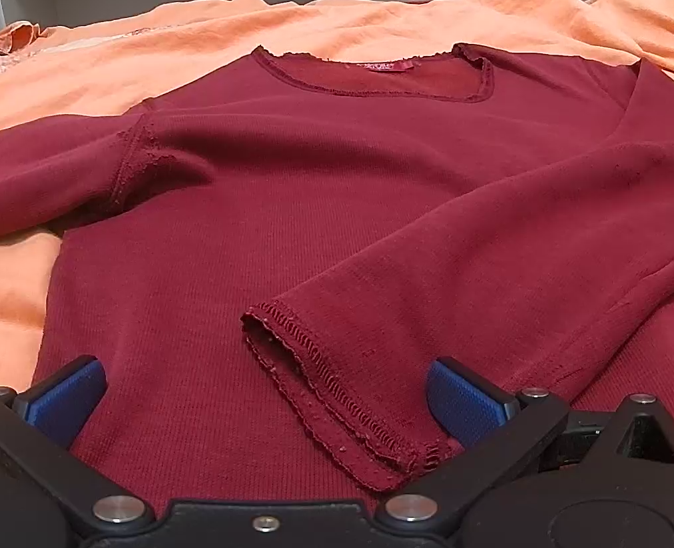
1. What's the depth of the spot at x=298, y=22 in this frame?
The spot at x=298, y=22 sits about 560 millimeters away.
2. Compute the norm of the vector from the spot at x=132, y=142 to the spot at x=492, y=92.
That's roughly 291 millimeters.
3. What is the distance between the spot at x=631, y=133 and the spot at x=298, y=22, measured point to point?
412 millimeters or so.
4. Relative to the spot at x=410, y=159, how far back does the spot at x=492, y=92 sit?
I'd say 106 millimeters.
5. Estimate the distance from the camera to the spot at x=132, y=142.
Around 240 millimeters.
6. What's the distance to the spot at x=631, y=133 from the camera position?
Around 338 millimeters.
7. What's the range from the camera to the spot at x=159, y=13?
The spot at x=159, y=13 sits about 1013 millimeters away.
